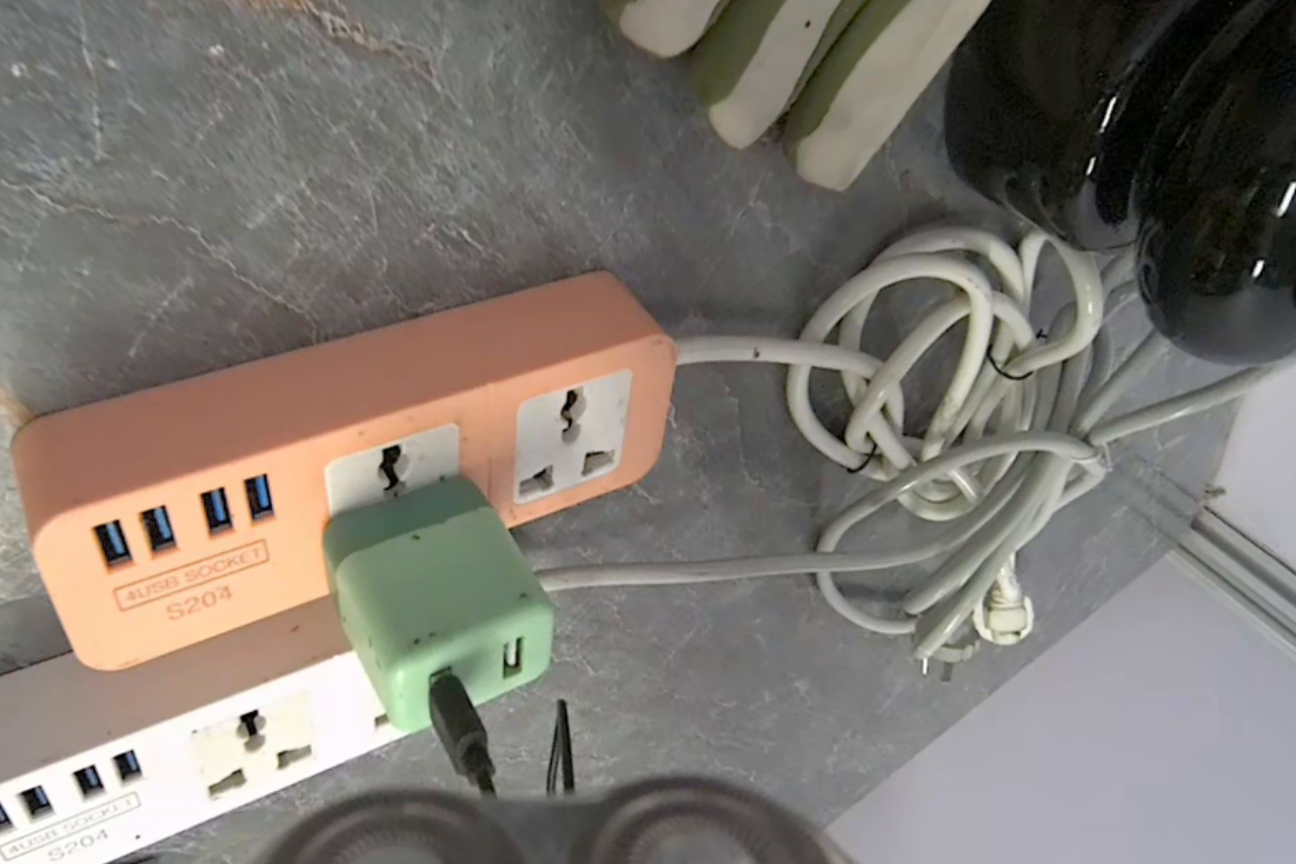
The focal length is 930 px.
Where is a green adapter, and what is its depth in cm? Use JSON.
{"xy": [436, 591], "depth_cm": 20.4}
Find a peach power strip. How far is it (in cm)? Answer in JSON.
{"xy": [188, 487], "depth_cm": 19.5}
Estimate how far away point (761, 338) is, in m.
0.29
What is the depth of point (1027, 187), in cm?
27.4
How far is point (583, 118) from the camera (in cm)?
22.2
